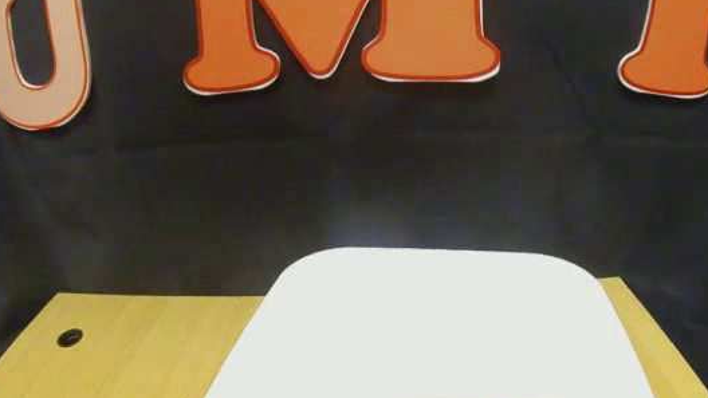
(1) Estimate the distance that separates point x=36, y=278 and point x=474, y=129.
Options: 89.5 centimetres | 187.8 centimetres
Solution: 89.5 centimetres
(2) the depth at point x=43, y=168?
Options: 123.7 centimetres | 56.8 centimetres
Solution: 56.8 centimetres
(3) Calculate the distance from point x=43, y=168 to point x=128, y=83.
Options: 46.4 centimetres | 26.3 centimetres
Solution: 26.3 centimetres
